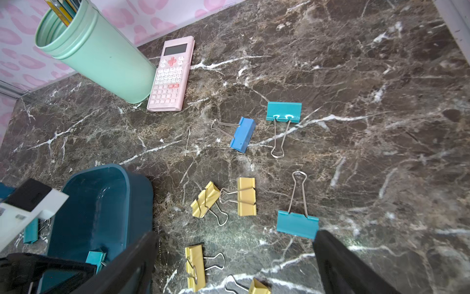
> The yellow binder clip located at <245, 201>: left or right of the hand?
Looks like right.
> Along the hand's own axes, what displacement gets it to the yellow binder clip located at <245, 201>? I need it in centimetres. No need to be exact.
You'd move 2 centimetres right, 8 centimetres down and 12 centimetres forward.
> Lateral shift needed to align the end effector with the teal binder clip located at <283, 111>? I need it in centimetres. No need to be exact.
Something like 7 centimetres right.
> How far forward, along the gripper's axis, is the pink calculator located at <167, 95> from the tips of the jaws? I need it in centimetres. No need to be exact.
I'd say 28 centimetres.
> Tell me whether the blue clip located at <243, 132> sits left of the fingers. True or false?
False
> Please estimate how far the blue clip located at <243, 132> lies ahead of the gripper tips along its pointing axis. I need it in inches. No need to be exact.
Approx. 7 inches.
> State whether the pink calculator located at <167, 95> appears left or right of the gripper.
My answer: left.
